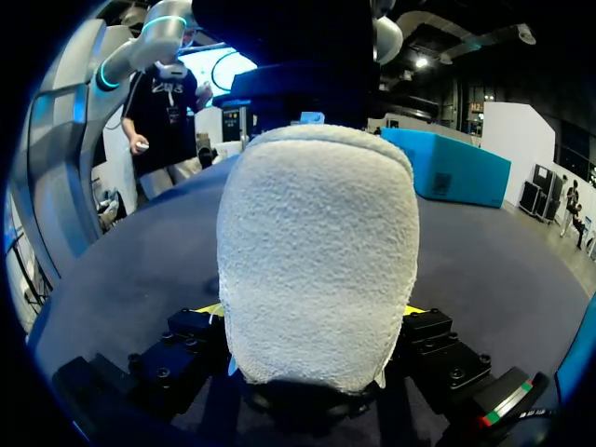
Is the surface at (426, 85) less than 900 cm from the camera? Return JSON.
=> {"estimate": true}
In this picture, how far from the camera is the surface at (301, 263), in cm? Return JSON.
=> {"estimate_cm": 4.8}
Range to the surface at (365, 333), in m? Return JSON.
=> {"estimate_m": 0.048}
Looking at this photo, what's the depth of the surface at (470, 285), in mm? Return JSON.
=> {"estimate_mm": 149}
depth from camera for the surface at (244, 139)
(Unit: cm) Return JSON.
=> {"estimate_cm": 363.7}
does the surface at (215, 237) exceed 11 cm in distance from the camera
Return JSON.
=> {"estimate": true}
